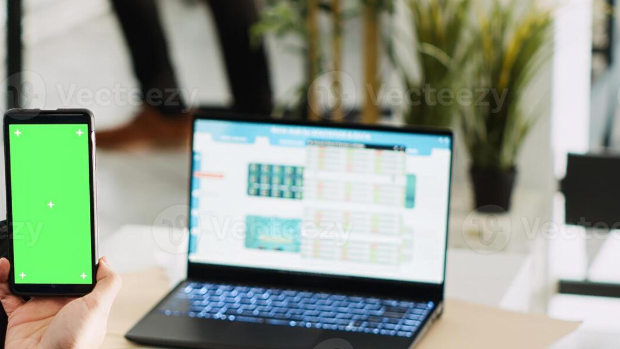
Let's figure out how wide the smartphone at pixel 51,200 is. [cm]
7.9 centimeters
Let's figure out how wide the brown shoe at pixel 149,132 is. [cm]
10.6 centimeters
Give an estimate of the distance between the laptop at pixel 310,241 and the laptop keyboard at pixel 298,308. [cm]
9.1 centimeters
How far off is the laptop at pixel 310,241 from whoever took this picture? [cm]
191.1 centimeters
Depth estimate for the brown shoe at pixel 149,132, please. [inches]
168.5 inches
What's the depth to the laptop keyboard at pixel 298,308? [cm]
185.7 centimeters
